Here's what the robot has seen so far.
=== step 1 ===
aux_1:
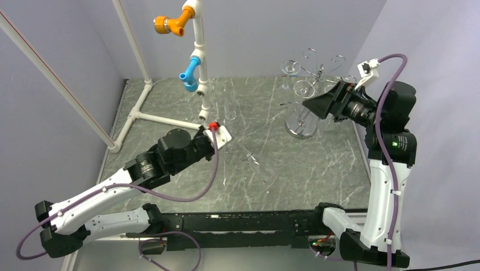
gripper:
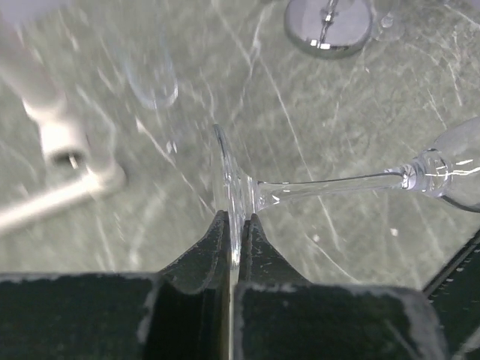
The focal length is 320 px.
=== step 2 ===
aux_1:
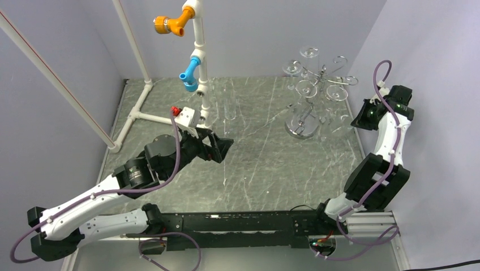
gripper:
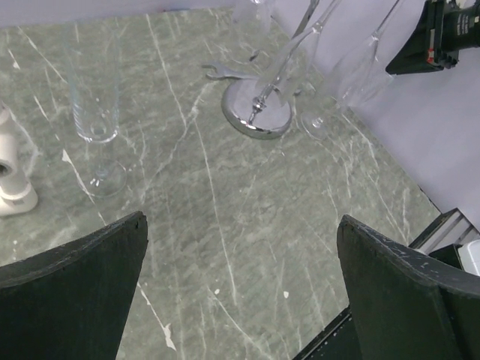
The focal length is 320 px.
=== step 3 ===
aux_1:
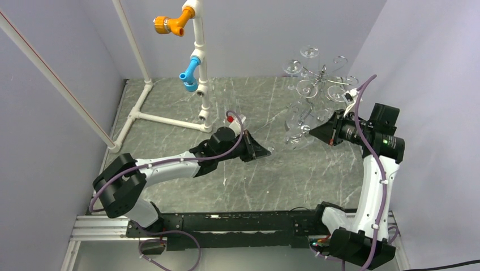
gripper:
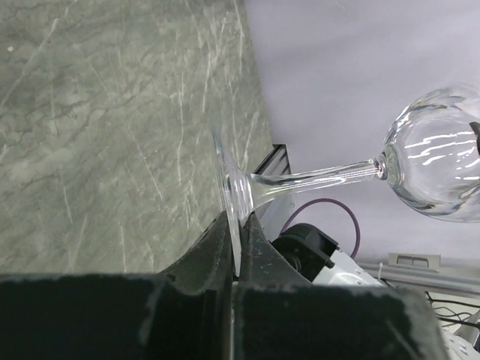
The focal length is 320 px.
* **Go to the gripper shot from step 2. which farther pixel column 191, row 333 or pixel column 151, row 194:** Pixel column 151, row 194.
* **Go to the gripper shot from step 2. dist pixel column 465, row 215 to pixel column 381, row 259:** 76.2 cm.
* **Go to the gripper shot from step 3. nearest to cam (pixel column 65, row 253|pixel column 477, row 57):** Pixel column 65, row 253.
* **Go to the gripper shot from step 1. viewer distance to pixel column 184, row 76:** 51.1 cm.
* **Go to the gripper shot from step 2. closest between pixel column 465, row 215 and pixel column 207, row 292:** Pixel column 207, row 292.
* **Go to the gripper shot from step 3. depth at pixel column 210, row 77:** 43.9 cm.
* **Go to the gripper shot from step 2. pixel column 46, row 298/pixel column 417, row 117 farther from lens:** Pixel column 417, row 117.
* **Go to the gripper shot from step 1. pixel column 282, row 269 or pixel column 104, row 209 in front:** Pixel column 282, row 269.
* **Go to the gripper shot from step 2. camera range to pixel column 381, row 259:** 9.5 cm.
